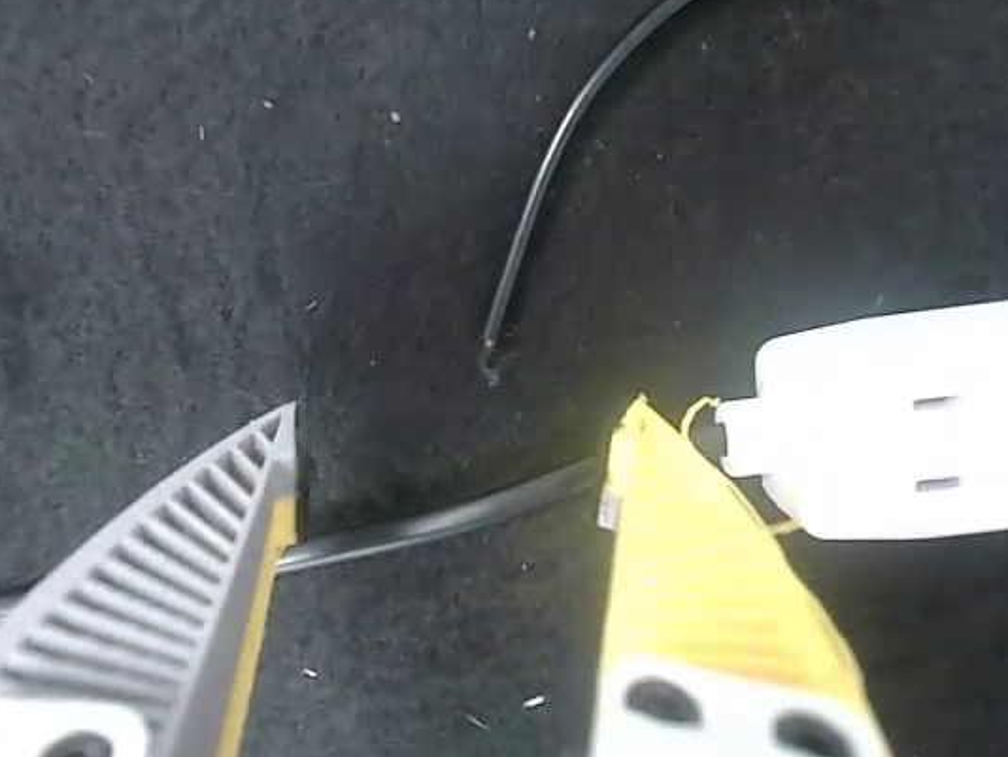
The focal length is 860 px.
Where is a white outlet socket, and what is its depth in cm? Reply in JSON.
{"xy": [888, 433], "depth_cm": 12.3}
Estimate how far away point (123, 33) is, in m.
0.133
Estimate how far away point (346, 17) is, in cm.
13.2
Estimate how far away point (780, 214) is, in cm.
13.6
